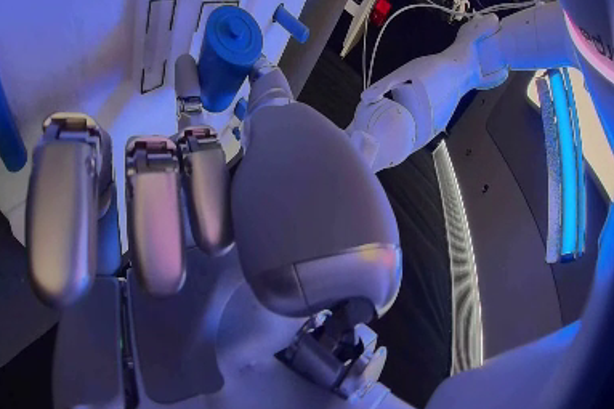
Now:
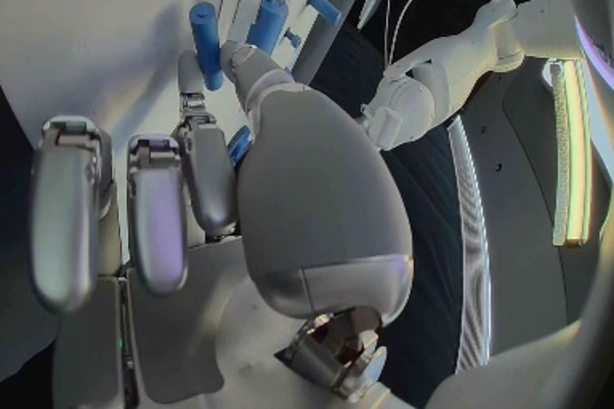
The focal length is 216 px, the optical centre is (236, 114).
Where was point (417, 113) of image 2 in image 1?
[397, 136]
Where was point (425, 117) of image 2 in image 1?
[406, 141]
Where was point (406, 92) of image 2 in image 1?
[384, 114]
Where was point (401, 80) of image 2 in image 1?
[379, 103]
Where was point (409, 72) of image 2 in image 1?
[388, 94]
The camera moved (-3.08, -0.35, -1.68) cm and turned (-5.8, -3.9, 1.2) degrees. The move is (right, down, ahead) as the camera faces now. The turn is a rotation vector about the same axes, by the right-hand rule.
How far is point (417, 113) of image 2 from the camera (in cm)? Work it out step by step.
In image 1: (397, 136)
Lens distortion: too large to triangulate
Estimated depth ≈ 25.9 cm
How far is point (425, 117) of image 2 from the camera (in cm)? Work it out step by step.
In image 1: (406, 141)
Lens distortion: too large to triangulate
Estimated depth ≈ 25.6 cm
